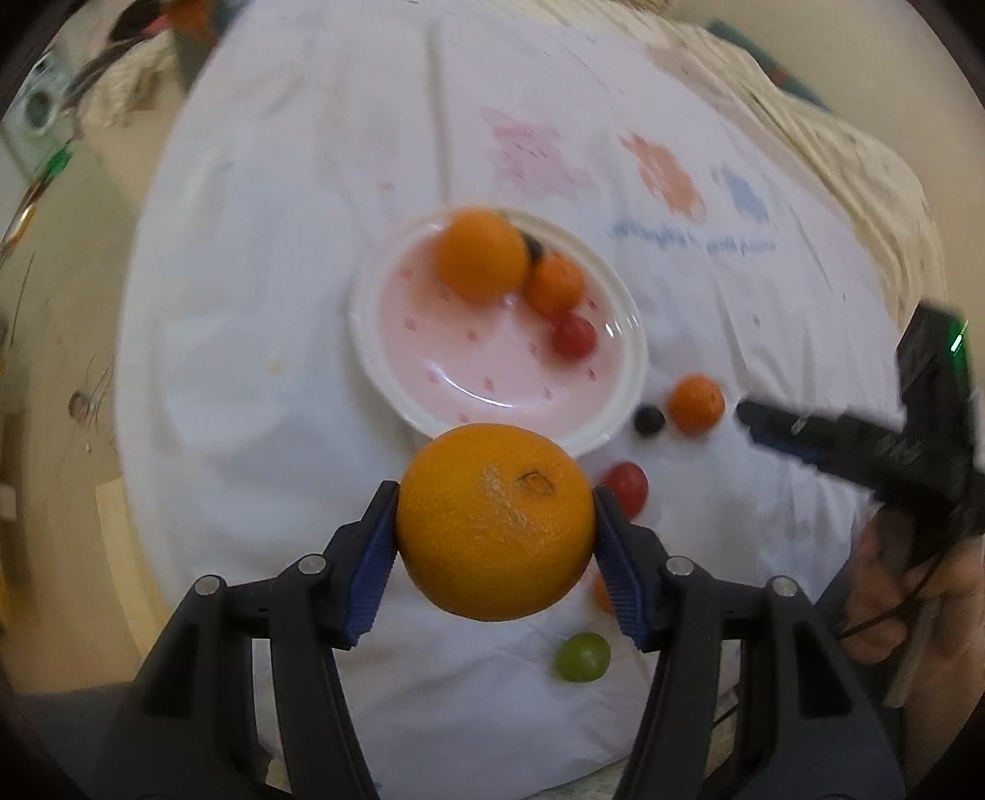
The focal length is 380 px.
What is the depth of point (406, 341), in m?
0.234
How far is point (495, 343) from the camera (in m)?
0.255
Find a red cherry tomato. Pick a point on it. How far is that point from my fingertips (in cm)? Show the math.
Where the fingertips would meet: at (494, 494), depth ≈ 13.1 cm
Red cherry tomato: at (574, 336), depth ≈ 24.6 cm
Ahead = object depth - fingertip depth = 24.6 - 13.1 = 11.5 cm
Right of the fingertips ≈ 5.3 cm
Down from the fingertips ≈ -7.4 cm
Total distance = sqrt(ahead^2 + right^2 + down^2) = sqrt(11.5^2 + 5.3^2 + (-7.4)^2) = 14.7 cm
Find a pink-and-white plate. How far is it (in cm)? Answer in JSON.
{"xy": [431, 382], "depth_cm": 23.0}
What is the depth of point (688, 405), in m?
0.252
